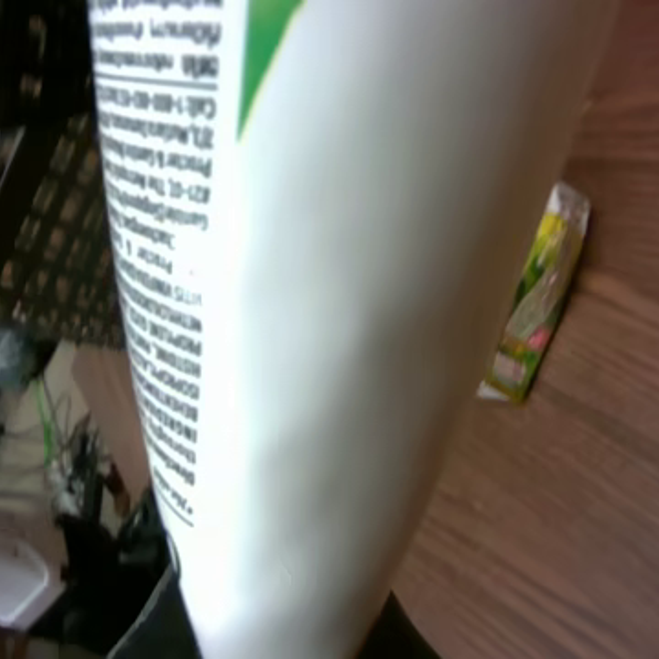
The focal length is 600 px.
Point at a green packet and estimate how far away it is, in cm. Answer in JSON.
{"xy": [557, 248], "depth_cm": 33.8}
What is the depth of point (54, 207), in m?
0.499
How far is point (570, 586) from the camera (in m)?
0.321
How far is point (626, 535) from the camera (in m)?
0.308
